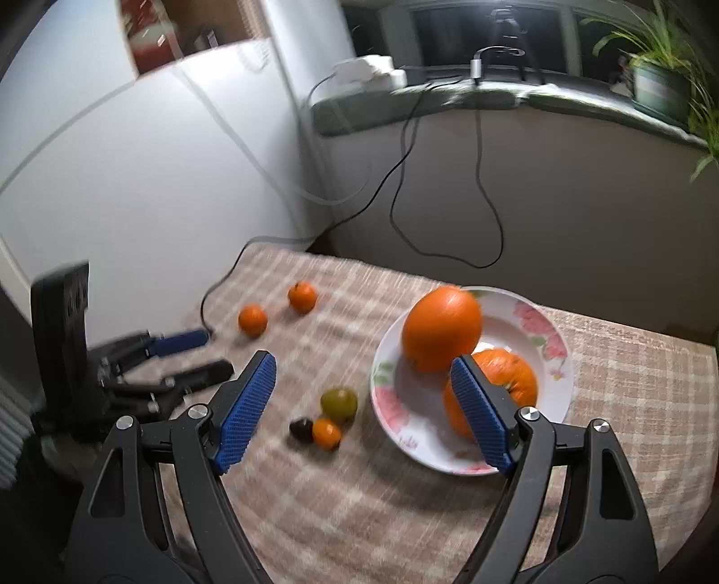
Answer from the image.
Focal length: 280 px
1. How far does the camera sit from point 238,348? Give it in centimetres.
33.1 centimetres
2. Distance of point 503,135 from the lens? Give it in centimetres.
37.3 centimetres
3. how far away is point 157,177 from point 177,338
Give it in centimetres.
29.9 centimetres
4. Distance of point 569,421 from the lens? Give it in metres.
0.172 metres
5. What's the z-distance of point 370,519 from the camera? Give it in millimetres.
162 millimetres
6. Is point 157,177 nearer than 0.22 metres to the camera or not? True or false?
False
